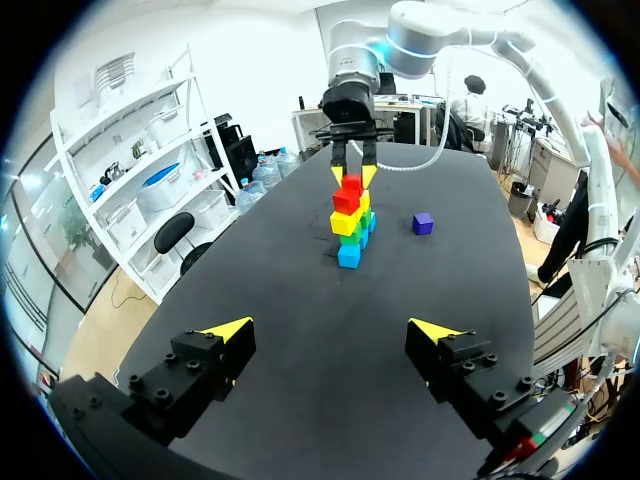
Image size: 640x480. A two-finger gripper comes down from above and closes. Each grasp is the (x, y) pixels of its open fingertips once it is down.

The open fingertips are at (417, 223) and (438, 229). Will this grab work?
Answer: No

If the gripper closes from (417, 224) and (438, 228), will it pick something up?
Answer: No

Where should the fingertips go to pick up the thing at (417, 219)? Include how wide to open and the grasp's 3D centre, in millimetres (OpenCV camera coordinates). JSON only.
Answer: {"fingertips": [[409, 229], [434, 225]], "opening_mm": 55, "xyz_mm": [184, -34, 390]}

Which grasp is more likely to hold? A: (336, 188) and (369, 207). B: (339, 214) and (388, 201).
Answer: A

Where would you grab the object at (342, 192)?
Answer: [[324, 206], [372, 194]]

